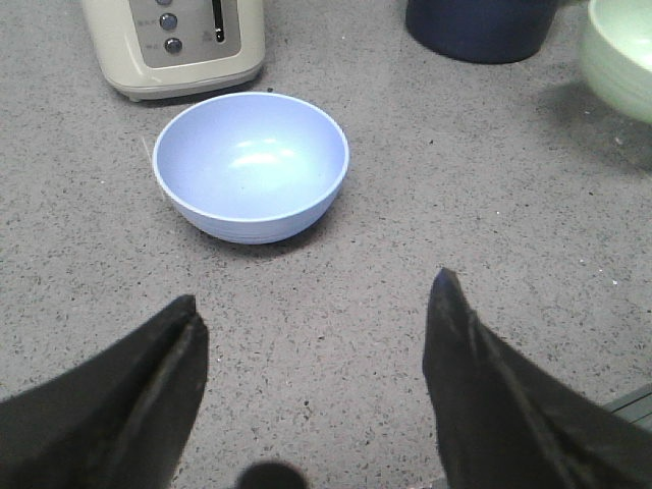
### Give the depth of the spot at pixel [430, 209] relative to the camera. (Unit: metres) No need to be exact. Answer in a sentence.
The estimated depth of the spot at pixel [430, 209] from the camera is 0.39 metres.

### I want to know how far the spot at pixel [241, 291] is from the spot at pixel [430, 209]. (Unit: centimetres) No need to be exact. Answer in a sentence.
The real-world distance between the spot at pixel [241, 291] and the spot at pixel [430, 209] is approximately 16 centimetres.

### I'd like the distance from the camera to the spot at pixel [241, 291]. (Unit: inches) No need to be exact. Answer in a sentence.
The camera sees the spot at pixel [241, 291] at a depth of 13 inches.

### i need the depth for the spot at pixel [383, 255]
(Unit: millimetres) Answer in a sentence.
The spot at pixel [383, 255] appears at a camera distance of 362 millimetres.

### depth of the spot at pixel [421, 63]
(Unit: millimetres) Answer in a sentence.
The spot at pixel [421, 63] is at a depth of 532 millimetres.

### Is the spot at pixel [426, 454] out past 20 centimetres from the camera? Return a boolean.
True

